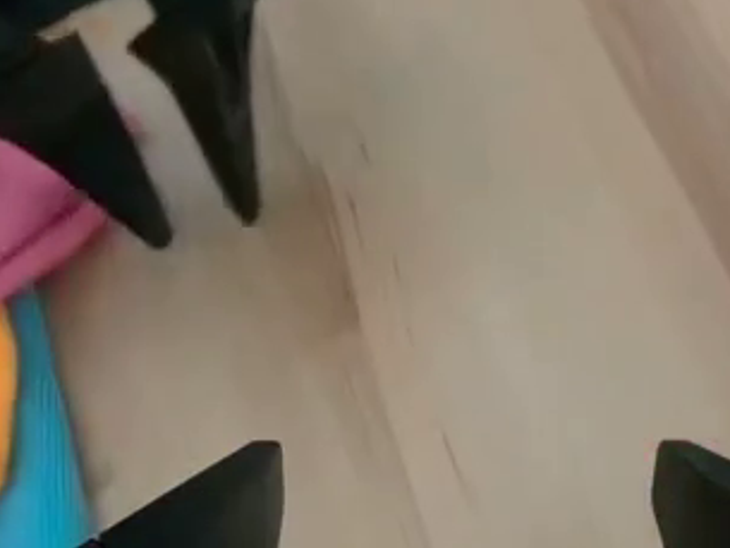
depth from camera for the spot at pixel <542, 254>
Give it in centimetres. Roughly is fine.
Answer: ~25cm.
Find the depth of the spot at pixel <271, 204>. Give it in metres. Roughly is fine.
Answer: ~0.29m.
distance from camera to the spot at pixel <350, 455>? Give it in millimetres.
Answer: ~237mm.
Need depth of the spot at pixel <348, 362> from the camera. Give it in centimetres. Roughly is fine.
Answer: ~25cm.
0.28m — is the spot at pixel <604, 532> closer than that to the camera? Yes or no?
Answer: Yes.
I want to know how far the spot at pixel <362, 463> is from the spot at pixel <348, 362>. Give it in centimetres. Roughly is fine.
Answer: ~3cm.
